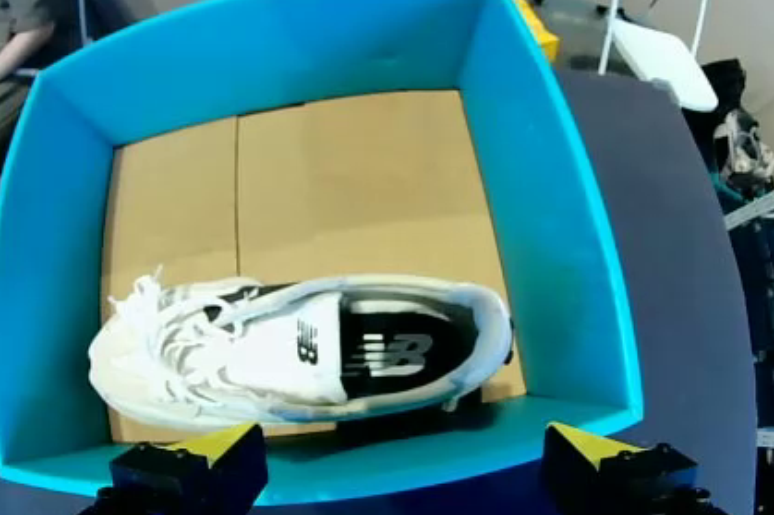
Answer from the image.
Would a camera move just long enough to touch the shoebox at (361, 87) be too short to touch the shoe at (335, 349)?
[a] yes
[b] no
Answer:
[b] no
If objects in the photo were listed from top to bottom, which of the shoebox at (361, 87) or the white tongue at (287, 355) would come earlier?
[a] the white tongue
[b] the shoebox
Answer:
[b] the shoebox
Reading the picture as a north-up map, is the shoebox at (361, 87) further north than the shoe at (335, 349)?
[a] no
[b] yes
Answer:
[b] yes
